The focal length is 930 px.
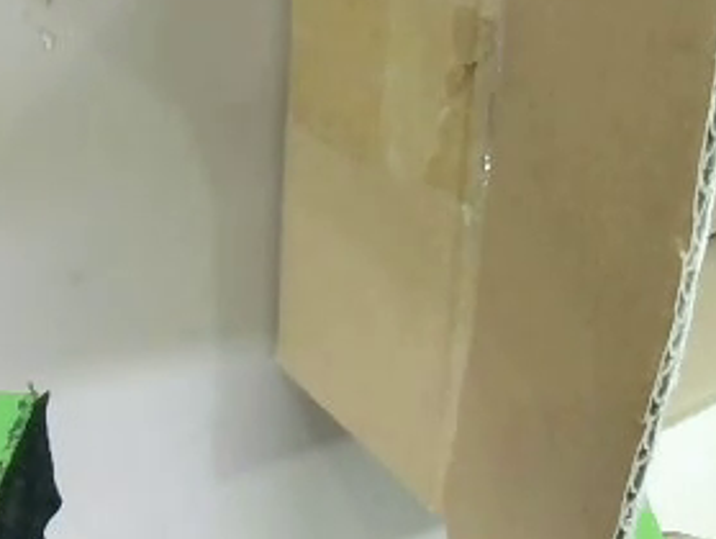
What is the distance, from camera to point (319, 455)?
1.260ft

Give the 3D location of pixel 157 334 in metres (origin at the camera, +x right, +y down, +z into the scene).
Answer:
(-0.069, 0.023, 0.316)

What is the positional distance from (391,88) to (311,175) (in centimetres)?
6.0

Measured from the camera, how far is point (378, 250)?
268mm

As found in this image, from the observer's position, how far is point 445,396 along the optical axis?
0.251 m

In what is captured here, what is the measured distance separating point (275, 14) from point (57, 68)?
7.4 centimetres

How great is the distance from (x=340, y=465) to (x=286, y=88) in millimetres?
170

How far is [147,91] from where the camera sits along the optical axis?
27.9 cm

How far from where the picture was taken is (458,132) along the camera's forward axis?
225 millimetres

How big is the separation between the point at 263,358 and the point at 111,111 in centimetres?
11.5

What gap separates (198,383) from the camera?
0.335m

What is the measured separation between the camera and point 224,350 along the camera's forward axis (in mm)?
335

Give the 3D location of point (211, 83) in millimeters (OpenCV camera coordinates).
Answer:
(-46, -59, 291)

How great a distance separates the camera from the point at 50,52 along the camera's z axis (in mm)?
257

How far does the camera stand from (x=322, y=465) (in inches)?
15.22

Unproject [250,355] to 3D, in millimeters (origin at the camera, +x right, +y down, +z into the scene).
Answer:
(-39, 32, 342)

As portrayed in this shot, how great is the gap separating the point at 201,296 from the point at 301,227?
0.143ft
